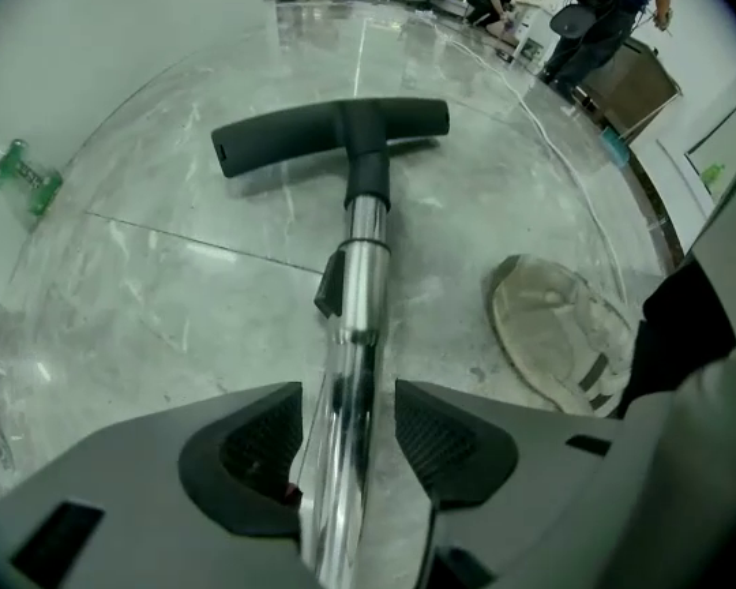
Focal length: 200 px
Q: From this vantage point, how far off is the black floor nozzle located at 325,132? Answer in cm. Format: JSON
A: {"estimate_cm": 15.2}
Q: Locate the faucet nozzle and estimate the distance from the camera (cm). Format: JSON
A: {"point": null, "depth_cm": null}
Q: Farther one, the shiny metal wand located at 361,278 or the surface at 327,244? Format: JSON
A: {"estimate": "surface at 327,244"}
